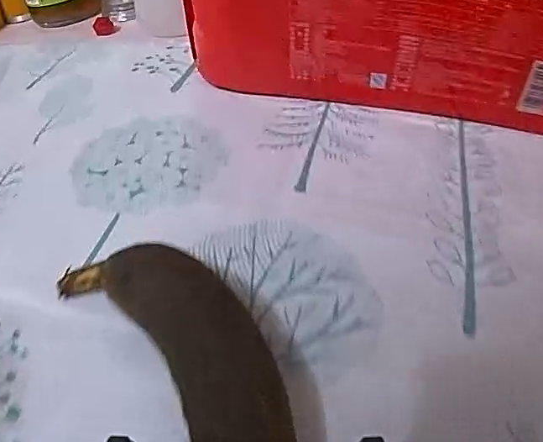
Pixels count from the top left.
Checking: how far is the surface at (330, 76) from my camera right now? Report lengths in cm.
Approx. 29.3 centimetres.

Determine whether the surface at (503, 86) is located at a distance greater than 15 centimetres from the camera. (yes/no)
Yes.

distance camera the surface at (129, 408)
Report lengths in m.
Approx. 0.170 metres.

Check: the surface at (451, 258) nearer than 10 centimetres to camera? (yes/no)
No.

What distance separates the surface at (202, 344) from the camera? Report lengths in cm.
Approx. 15.8 centimetres.

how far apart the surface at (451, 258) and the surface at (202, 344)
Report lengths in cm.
Approx. 12.4 centimetres.

